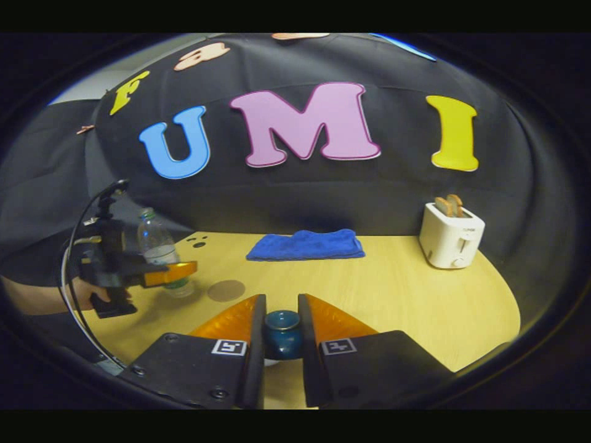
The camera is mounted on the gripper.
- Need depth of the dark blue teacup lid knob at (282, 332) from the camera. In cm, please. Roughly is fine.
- It's 10cm away.
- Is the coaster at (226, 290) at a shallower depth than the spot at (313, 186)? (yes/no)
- yes
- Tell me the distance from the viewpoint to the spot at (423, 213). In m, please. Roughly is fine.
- I'd say 0.55m.
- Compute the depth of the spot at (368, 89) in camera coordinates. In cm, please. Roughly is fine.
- The depth is 40cm.
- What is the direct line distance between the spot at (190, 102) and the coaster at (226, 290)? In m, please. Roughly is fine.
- I get 0.73m.
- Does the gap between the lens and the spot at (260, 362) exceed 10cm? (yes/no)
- no
